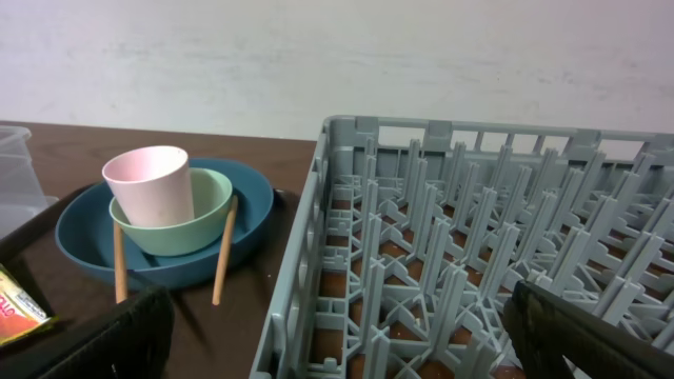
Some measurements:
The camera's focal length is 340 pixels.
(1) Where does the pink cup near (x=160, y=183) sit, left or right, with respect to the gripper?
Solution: left
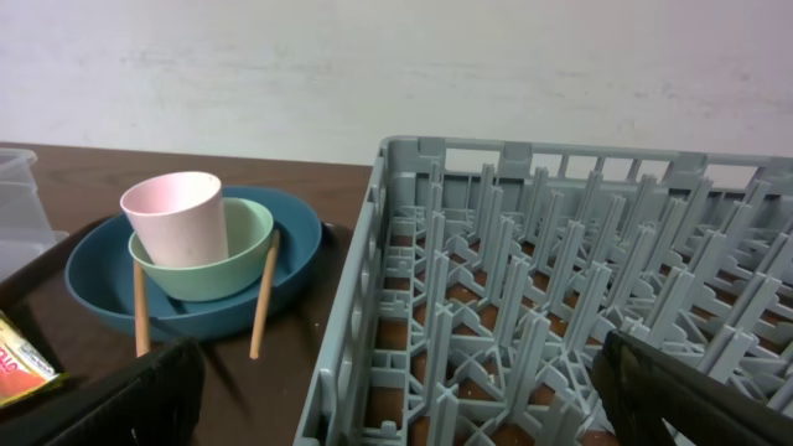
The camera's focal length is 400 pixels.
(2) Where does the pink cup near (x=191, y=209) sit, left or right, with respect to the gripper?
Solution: left
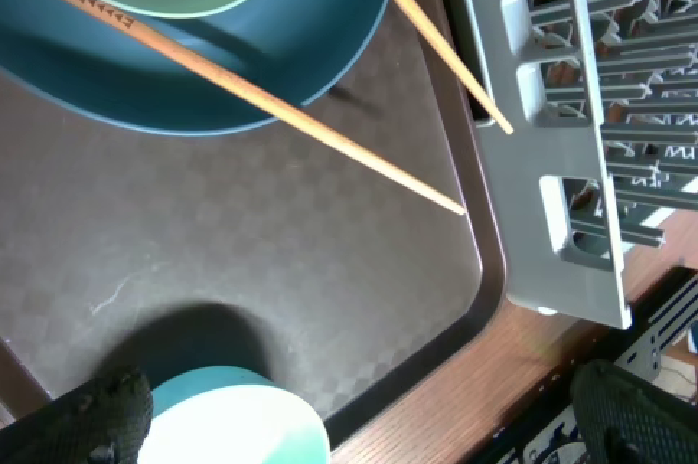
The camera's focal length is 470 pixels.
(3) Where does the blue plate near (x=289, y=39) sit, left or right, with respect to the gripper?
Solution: left
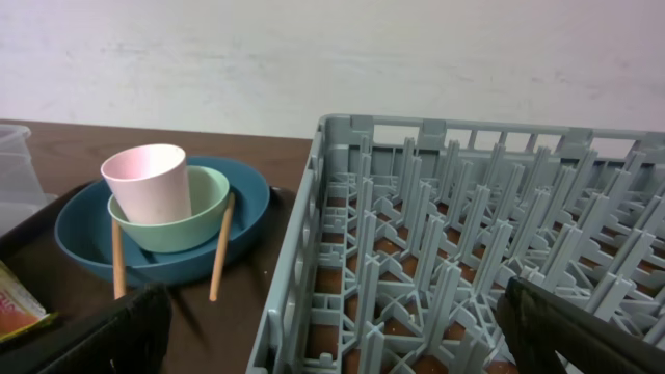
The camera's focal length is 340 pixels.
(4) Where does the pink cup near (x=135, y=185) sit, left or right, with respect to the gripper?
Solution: left
